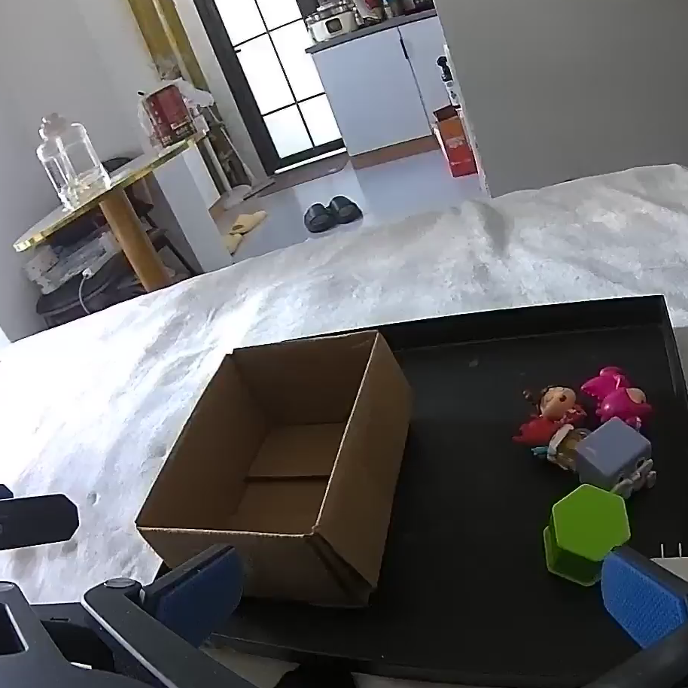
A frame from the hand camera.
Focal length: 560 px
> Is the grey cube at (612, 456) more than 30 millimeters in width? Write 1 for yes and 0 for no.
1
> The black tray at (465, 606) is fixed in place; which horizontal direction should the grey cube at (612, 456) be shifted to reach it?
Left.
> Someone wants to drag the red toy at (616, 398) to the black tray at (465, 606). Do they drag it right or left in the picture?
Left.
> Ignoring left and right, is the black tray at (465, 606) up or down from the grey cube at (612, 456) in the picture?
Down.
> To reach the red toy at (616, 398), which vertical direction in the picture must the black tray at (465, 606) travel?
Up.
